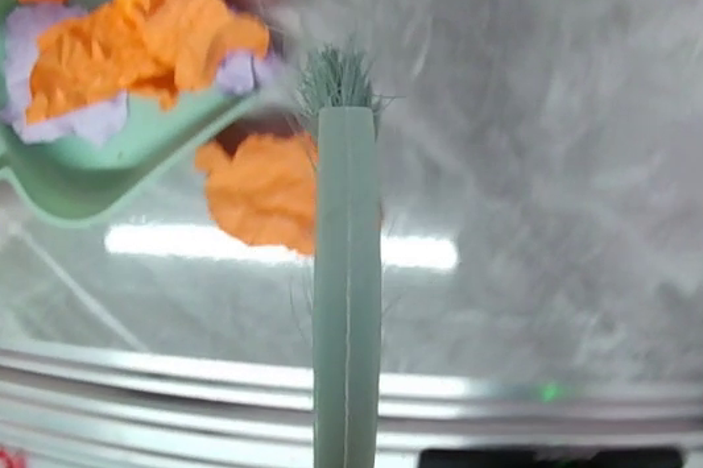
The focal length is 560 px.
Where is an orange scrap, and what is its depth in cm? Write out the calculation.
Location: (257, 190)
Edge pixels: (253, 245), (257, 134)
Span in pixels = sqrt((257 - 253)**2 + (245 - 134)**2) = 111 px
Actual span ~ 5.5 cm
Depth = focal length * actual span / span in pixels = 560 * 5.5 / 111 = 27.7 cm
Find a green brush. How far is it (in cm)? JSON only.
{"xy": [342, 123], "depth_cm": 8.5}
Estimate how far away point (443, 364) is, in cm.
30.8
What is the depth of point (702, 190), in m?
0.240
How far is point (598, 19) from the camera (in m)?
0.210
